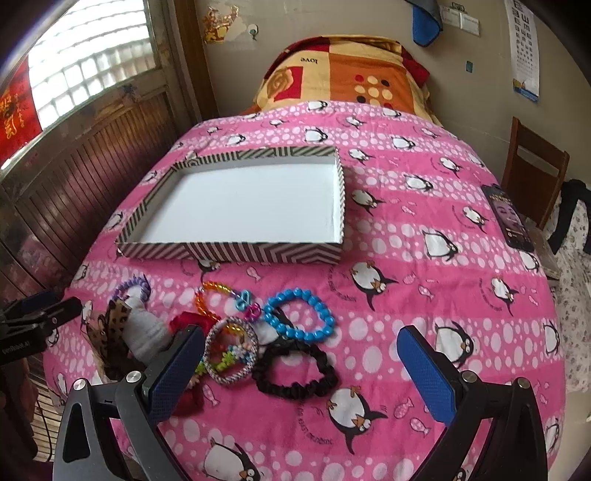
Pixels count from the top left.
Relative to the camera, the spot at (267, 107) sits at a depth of 59.2 cm.
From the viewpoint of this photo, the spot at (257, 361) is 18.9 cm away.
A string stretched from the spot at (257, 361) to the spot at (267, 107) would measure 70.4 cm.
